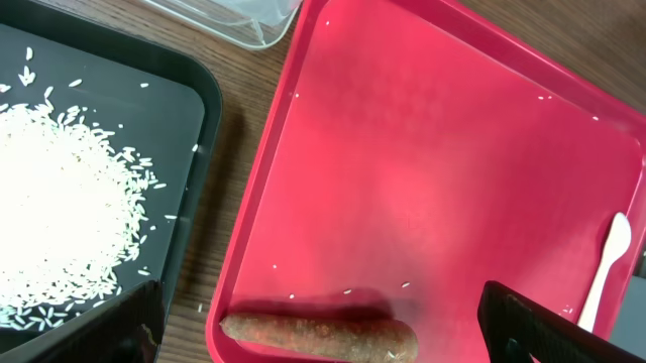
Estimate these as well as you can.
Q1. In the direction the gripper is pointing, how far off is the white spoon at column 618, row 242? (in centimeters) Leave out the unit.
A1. 20.4

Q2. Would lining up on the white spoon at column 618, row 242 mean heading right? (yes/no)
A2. yes

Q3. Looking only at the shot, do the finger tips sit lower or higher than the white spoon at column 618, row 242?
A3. lower

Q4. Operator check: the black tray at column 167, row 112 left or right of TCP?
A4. left

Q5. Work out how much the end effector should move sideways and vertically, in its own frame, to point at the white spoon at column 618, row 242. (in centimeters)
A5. 30.6 to the right / 13.2 down

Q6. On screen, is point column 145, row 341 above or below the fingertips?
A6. below

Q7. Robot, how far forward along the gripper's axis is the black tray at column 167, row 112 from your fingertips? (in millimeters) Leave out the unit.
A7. 124

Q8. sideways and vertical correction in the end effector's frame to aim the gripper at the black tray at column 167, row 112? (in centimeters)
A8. 9.4 to the left / 2.4 up

